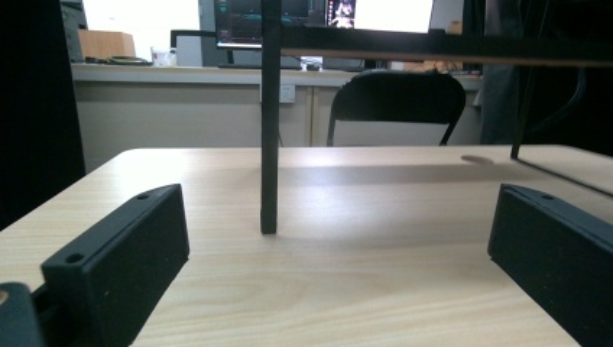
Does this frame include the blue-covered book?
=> No.
